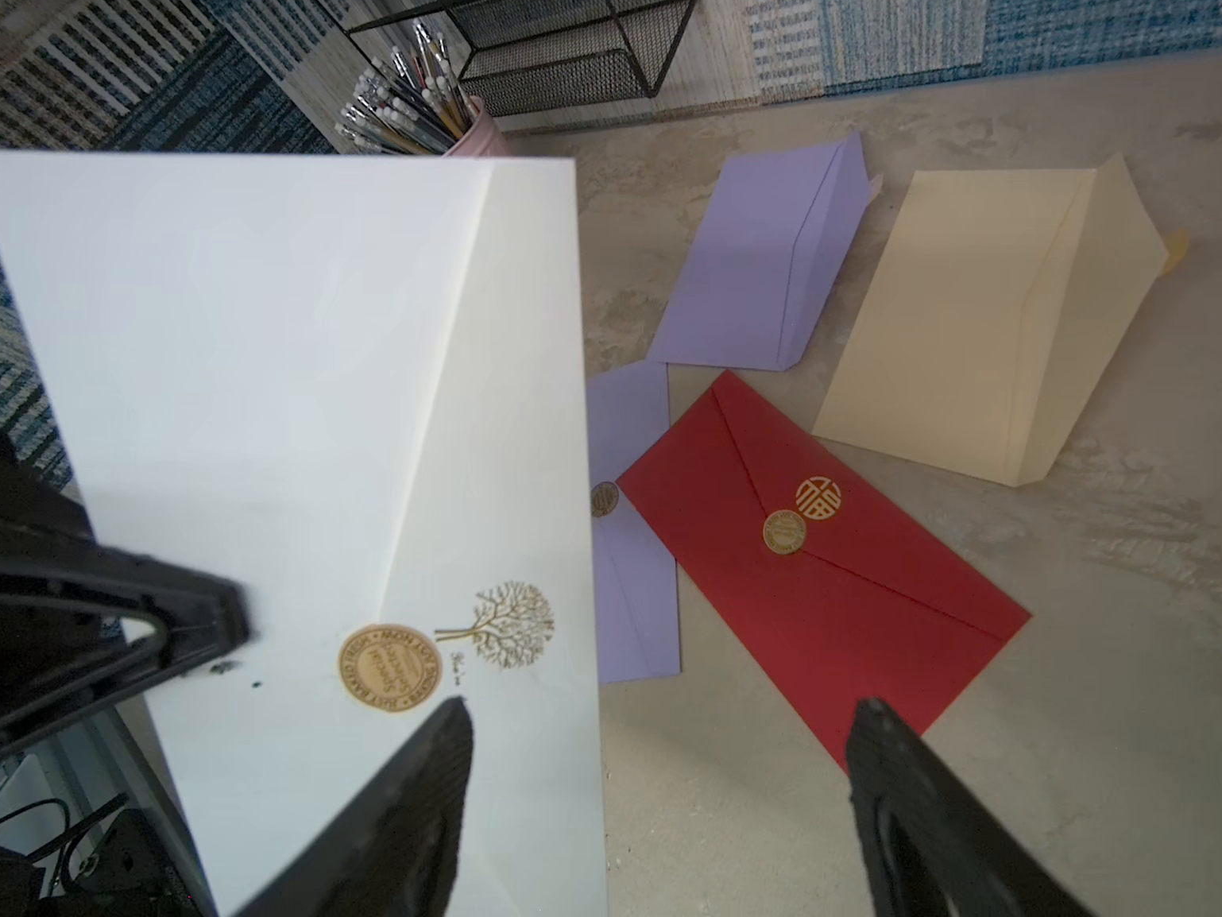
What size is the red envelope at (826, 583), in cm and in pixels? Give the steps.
Actual size ≈ 21.9 cm
Edge pixels: (669, 429), (949, 704)
Size in the image = √((949 − 669)² + (704 − 429)²) = 392 px
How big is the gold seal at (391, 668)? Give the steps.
Actual size ≈ 2.7 cm
Edge pixels: (339, 668), (441, 668)
Size in the image = 441 − 339 = 102 px
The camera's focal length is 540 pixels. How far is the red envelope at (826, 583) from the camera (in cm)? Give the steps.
Distance = focal length × actual size ÷ size in the image = 540 × 21.9 ÷ 392 = 30.2 cm
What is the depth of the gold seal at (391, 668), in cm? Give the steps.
Distance = focal length × actual size ÷ size in the image = 540 × 2.7 ÷ 102 = 14.3 cm
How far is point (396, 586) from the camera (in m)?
0.14
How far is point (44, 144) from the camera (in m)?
0.46
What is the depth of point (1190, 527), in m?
0.24
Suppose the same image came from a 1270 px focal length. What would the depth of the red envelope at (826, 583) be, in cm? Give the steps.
Distance = focal length × actual size ÷ size in the image = 1270 × 21.9 ÷ 392 = 71.0 cm
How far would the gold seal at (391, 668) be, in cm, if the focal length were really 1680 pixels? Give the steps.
Distance = focal length × actual size ÷ size in the image = 1680 × 2.7 ÷ 102 = 44.5 cm
